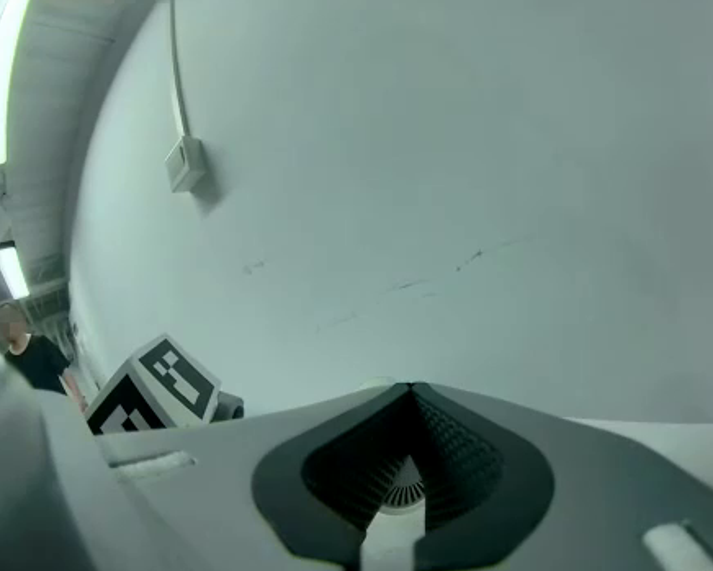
(1) Camera-to-pixel (424, 314) range?
Options: 601 mm | 329 mm
Solution: 329 mm
(2) How far off is pixel (246, 285) from whoever took this picture?
Options: 856 mm | 472 mm
Solution: 472 mm
(3) what depth is pixel (257, 408) at
Options: 1173 mm | 586 mm | 829 mm | 1659 mm
Solution: 586 mm
(4) farther from camera: pixel (403, 40) or pixel (283, 192)?
Options: pixel (283, 192) | pixel (403, 40)
Solution: pixel (283, 192)
(5) Compared with pixel (502, 107), is pixel (350, 242) closer to the camera?
Options: Yes | No
Solution: No
(6) Report the point-to-point distance between pixel (246, 285) and pixel (403, 40).
Options: 473 mm | 1925 mm | 954 mm | 234 mm
Solution: 473 mm
(7) Quick check: how far is pixel (257, 408) from pixel (350, 242)?
Options: 969 mm | 492 mm | 1908 mm
Solution: 492 mm
